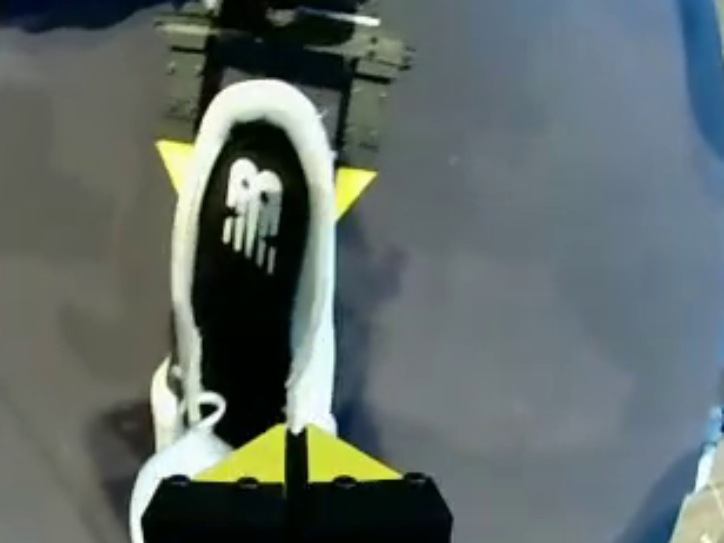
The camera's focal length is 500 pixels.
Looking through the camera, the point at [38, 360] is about 28.0 centimetres away.
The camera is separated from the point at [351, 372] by 31.6 centimetres.
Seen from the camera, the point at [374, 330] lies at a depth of 31.8 centimetres.
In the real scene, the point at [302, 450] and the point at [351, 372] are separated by 21.0 centimetres, point to point.
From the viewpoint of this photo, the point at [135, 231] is 28.9 centimetres away.
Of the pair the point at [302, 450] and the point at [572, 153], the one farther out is the point at [572, 153].
